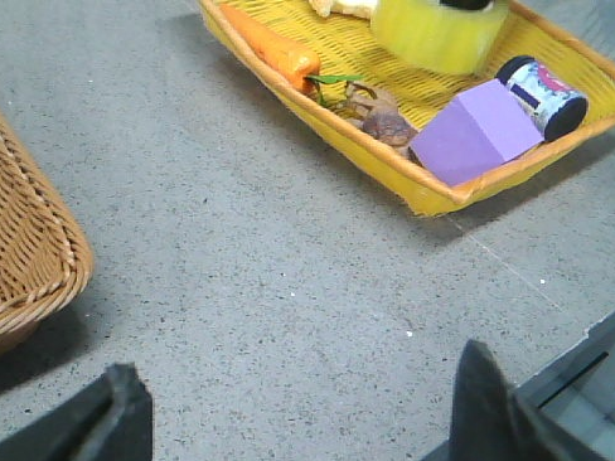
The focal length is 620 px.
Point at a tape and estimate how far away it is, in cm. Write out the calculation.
Pixel: (441, 28)
Opposite edges: (376, 37), (497, 37)
Span in pixels = 497 - 376 = 121 px
Real span ≈ 10.7 cm
Depth = focal length × real span / span in pixels = 620 × 10.7 / 121 = 54.8 cm
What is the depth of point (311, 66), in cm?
54.0
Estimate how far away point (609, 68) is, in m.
0.561
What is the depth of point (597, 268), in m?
0.461
